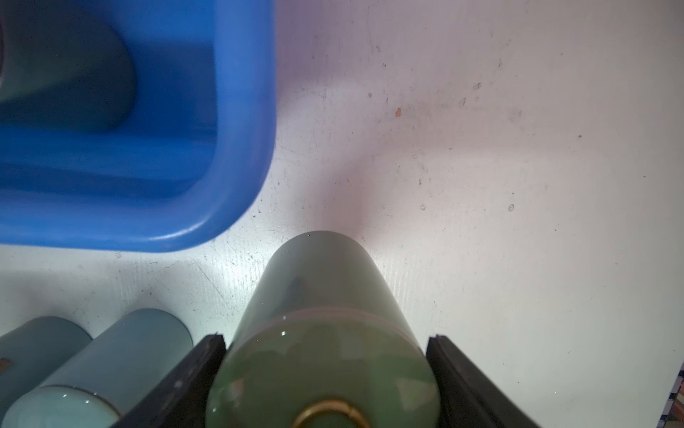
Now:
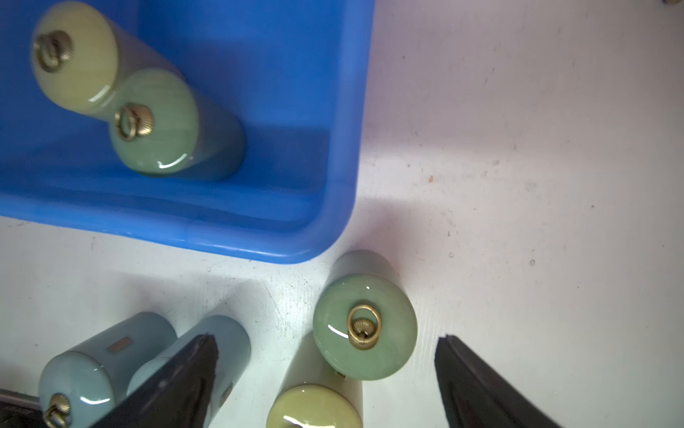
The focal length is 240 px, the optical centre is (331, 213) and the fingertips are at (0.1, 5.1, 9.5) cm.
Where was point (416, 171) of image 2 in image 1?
[380, 103]
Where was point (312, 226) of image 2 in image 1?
[204, 182]
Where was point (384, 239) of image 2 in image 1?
[343, 194]
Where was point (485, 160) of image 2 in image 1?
[463, 84]
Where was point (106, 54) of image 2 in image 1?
out of view
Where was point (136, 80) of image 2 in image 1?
out of view
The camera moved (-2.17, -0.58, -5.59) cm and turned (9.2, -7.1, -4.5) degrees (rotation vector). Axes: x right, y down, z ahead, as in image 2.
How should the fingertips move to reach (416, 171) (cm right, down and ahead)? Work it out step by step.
In image 1: (380, 103)
Lens distortion: small, but non-square pixels can throw off triangulation
Estimated depth ≈ 25.2 cm
Right of the camera ≈ 9.0 cm
Down from the camera ≈ -4.1 cm
From the fingertips = (right, down, depth) − fingertips = (9.0, -4.1, 25.2) − (0.1, 5.1, 9.5) = (8.9, -9.2, 15.7) cm
Would closing now pinch that exact spot? no
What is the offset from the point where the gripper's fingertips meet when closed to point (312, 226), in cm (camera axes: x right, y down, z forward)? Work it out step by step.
In image 1: (204, 182)
Lens distortion: small
With the camera's turn undone = (204, 182) rotated by (-9.2, 7.1, 4.5) degrees = (242, 213)
Parallax in x = 242 − 312 = -70 px
Pixels from centre = 242 − 331 = -89 px
Depth = (focal length × move right − pixels from centre × move ahead) ÷ parallax = (240 × (-2.17) − (-89) × (-5.59)) ÷ (-70) = (-520.8 − 497.51) ÷ (-70) = -1018.31 ÷ (-70) = 14.5 cm
Right of the camera = (x − centre x) × depth ÷ focal length = (312 − 331) × 14.5 ÷ 240 = -1.1 cm
Down from the camera = (y − centre y) × depth ÷ focal length = (226 − 213) × 14.5 ÷ 240 = 0.8 cm
From the fingertips = (right, down, depth) − fingertips = (-1.1, 0.8, 14.5) − (0.1, 5.1, 9.5) = (-1.2, -4.3, 5.0) cm
Would closing now pinch that exact spot? no
